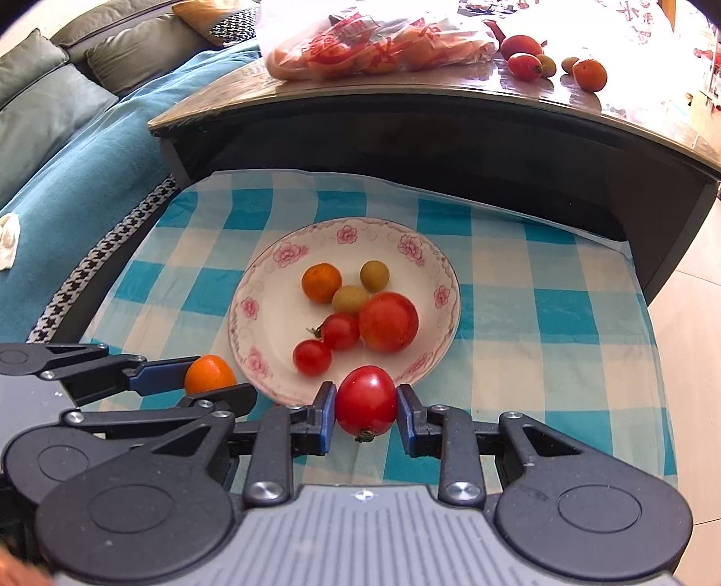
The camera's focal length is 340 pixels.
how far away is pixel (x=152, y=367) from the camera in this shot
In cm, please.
16.0
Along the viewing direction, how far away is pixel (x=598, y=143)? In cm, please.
21.4
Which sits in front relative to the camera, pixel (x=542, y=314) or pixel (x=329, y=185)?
pixel (x=542, y=314)
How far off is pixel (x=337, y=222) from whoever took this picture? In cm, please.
31.1
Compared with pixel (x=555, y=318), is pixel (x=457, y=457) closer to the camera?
Yes.
